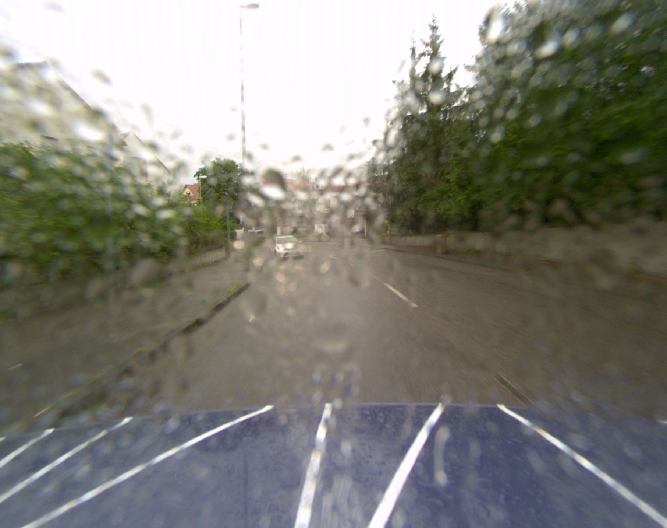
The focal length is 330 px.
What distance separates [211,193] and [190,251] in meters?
51.8

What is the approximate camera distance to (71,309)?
23.3 ft

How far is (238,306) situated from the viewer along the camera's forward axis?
8009 millimetres

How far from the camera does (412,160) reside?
2100 cm

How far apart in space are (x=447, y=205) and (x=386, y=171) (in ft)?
25.9

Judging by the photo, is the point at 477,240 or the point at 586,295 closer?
the point at 586,295

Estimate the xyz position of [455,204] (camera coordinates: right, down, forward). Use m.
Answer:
(5.38, -2.65, 14.69)

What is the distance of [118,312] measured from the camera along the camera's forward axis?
6.91 meters

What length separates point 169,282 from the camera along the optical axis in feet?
37.3

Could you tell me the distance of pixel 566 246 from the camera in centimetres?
1062

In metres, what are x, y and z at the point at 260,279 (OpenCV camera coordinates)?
(-2.83, 0.55, 12.99)

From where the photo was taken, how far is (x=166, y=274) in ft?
39.0

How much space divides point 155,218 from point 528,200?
11.6 metres

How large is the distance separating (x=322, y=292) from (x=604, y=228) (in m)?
8.13

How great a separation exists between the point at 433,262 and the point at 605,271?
6.34m

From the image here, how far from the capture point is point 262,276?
13.5m

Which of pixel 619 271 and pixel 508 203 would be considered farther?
pixel 508 203

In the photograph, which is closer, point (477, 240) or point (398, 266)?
point (398, 266)

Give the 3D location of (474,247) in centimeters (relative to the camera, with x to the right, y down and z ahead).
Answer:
(677, -83, 1616)

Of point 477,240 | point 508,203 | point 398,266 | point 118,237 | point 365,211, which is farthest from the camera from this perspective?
point 365,211

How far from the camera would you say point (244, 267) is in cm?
1669

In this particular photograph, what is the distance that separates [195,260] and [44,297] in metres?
8.11

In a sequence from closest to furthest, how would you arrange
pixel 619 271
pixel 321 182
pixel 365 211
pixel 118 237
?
pixel 118 237
pixel 619 271
pixel 365 211
pixel 321 182
